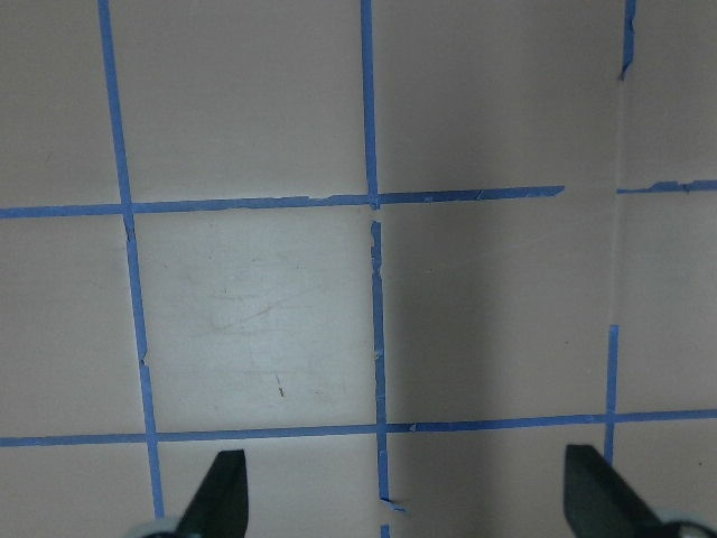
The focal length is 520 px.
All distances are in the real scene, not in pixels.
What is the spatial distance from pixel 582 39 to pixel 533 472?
0.439 m

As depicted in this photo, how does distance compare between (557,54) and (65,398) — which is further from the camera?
(65,398)

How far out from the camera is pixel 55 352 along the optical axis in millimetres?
530

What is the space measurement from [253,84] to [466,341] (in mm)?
327

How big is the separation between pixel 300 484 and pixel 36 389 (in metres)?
0.292

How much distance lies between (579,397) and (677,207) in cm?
21.4

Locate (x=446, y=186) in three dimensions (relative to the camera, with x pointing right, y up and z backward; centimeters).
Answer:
(8.2, 8.2, -50.6)

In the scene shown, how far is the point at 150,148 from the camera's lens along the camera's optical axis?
497mm

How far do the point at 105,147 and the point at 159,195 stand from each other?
67 millimetres

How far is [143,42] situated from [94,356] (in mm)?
313

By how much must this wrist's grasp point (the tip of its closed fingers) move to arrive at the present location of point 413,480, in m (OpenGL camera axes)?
(0.044, -0.167, -0.397)

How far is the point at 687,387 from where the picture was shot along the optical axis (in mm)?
543

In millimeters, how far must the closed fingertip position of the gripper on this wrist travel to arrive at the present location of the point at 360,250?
364

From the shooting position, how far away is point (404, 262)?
0.518m

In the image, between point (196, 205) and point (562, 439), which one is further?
point (562, 439)

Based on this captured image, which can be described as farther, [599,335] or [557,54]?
[599,335]

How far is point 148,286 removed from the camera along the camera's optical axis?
520 mm

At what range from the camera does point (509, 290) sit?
20.62 inches

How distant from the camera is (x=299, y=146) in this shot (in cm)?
49.8

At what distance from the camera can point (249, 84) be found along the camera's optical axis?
0.488 m

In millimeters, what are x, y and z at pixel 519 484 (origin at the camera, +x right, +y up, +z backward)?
(170, -230, -560)

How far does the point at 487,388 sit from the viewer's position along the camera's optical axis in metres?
0.541

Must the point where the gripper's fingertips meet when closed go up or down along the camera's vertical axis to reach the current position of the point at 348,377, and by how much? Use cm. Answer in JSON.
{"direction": "down", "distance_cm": 5.2}

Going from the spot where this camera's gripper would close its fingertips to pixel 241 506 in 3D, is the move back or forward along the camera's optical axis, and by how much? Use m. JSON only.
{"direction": "back", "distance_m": 0.022}

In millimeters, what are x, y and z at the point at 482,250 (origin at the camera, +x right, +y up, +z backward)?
(120, 21, -517)
